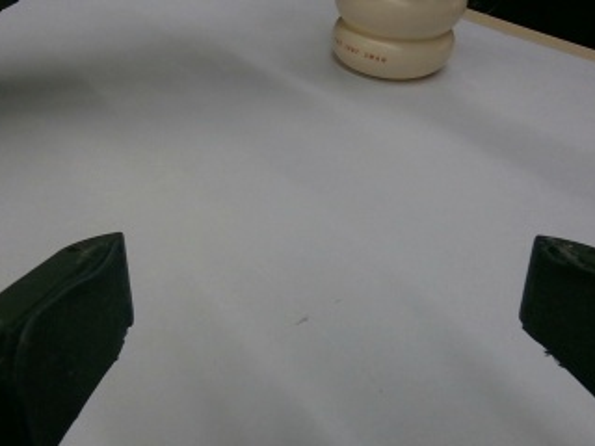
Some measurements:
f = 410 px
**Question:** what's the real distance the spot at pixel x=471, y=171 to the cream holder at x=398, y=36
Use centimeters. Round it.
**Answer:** My estimate is 13 cm.

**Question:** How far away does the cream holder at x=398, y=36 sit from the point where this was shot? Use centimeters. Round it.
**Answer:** 30 cm.

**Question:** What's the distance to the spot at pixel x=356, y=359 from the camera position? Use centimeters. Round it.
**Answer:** It's 16 cm away.

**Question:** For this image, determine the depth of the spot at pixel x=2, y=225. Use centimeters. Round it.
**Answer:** 21 cm.

